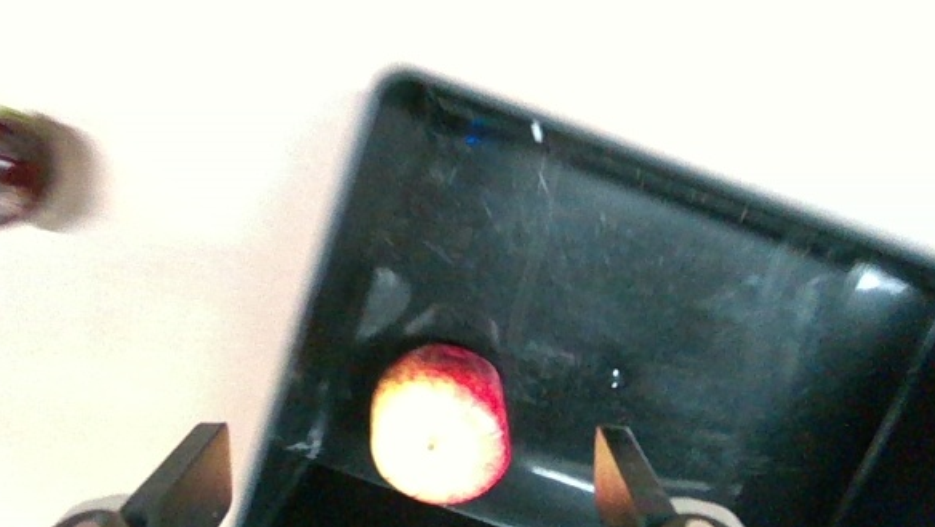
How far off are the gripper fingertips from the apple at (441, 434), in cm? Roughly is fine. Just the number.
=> 12
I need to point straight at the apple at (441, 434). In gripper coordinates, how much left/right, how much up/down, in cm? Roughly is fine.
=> 1 right, then 4 down
